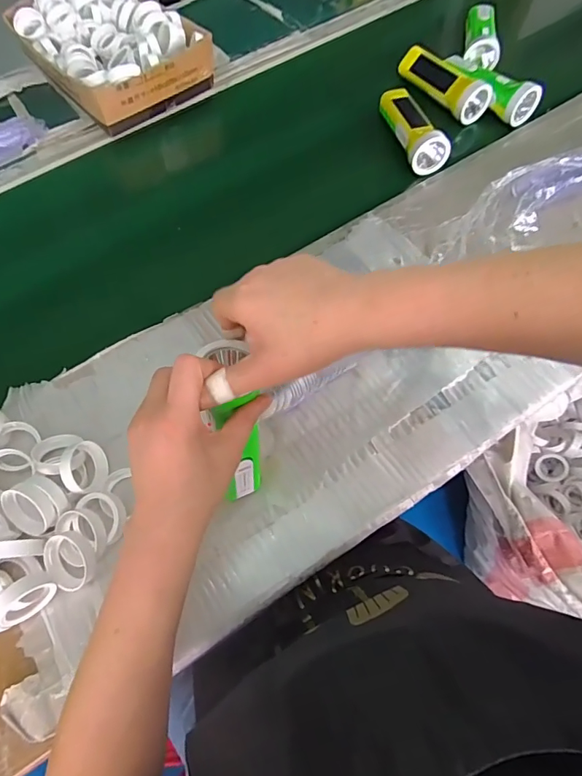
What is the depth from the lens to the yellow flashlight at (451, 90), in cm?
66.6
